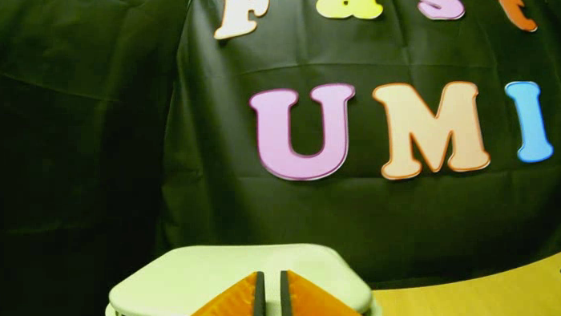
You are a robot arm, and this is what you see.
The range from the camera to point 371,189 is 661 mm.
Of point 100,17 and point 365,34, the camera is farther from point 365,34.
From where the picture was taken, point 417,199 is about 621 mm away.
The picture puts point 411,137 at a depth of 623 mm.
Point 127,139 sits 640 mm from the camera.
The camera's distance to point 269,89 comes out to 739 mm.
